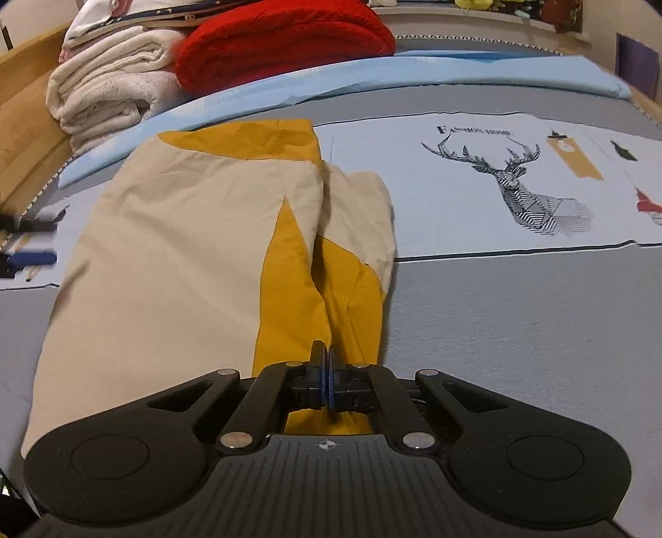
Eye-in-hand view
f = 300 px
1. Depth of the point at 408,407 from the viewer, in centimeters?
6.9 cm
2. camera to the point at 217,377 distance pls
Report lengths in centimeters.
8.7 cm
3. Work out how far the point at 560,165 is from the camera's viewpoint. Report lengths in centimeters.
31.4 cm
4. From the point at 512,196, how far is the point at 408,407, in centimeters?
31.6 cm
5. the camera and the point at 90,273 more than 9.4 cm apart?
yep
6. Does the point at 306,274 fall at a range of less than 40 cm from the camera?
yep
